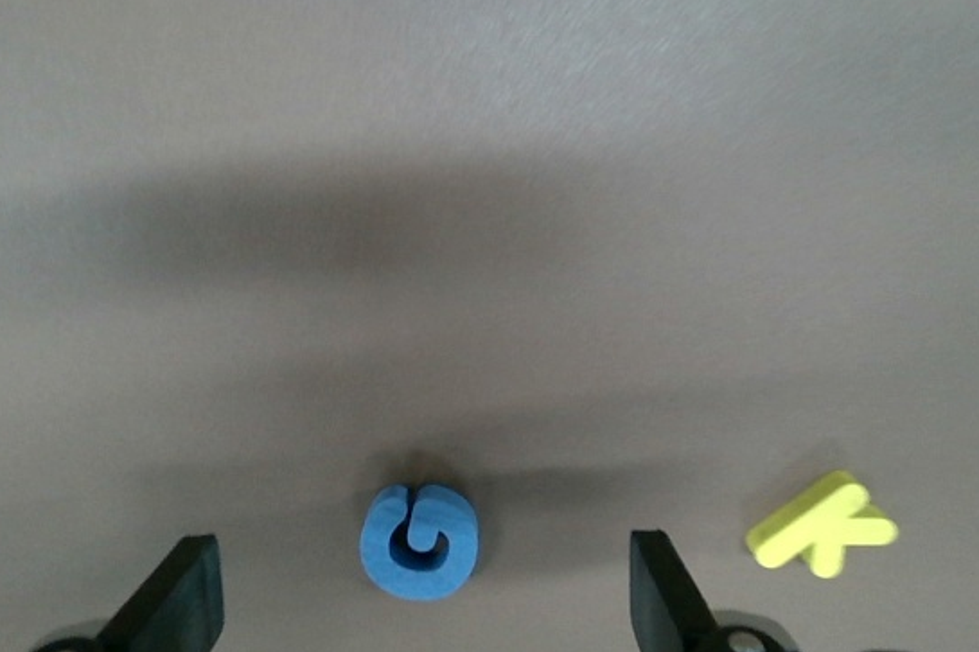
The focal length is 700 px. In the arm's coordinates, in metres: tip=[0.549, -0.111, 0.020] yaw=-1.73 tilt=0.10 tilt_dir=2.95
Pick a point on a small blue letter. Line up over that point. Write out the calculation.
Small blue letter: pixel (419, 537)
Going straight down, the gripper lands at: (430, 503)
Offset right in the image ≈ -0.003 m
Offset up in the image ≈ -0.010 m
Image right, in the arm's axes = (cos(yaw), sin(yaw)) = (cos(-1.73), sin(-1.73)) = (-0.159, -0.987)
Image up, in the arm's axes = (-sin(yaw), cos(yaw)) = (0.987, -0.159)
Move = offset right × image right + offset up × image up = -0.003 × (-0.159, -0.987) + (-0.010) × (0.987, -0.159) = (-0.009, 0.005) m
New position = tip + move = (0.549, -0.111) + (-0.009, 0.005) = (0.540, -0.106) m
Distance to move = √((-0.009)² + 0.005²) = 0.010 m
Lined up to begin with (within 0.02 m)? 0.010 < 0.02, so yes
